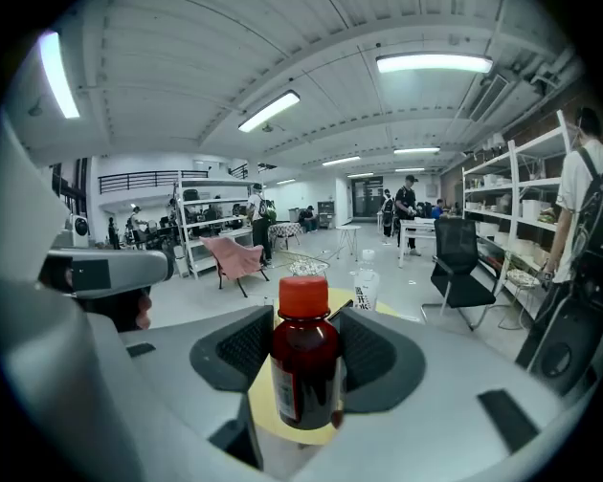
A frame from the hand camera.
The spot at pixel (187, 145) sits 2.45 m from the camera.
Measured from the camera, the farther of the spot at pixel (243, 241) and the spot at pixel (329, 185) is the spot at pixel (329, 185).
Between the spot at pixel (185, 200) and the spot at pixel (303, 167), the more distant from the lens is the spot at pixel (303, 167).
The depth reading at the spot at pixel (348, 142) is 3.47 m.
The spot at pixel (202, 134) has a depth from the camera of 2.35 m.
